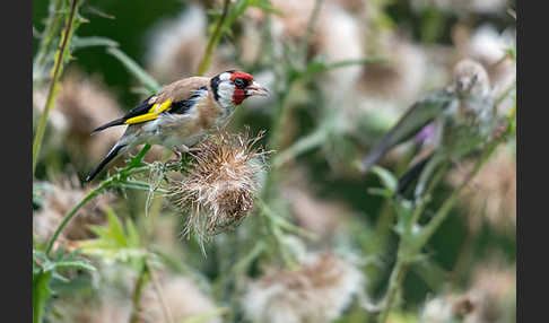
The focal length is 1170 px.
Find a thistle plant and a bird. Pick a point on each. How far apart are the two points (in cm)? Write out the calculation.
Thistle plant: pixel (219, 183), depth ≈ 70.6 cm
Bird: pixel (181, 113), depth ≈ 72.7 cm
Gap across the image ≈ 5.0 cm
Depth gap = 72.7 - 70.6 = 2.1 cm
Straight-line distance = √(gap across the image² + depth gap²) = √(5.0² + 2.1²) = 5.4 cm
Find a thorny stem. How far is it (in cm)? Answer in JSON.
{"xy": [97, 191], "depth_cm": 72.4}
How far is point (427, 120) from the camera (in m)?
0.894
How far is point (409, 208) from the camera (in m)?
0.891
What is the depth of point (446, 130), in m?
0.888
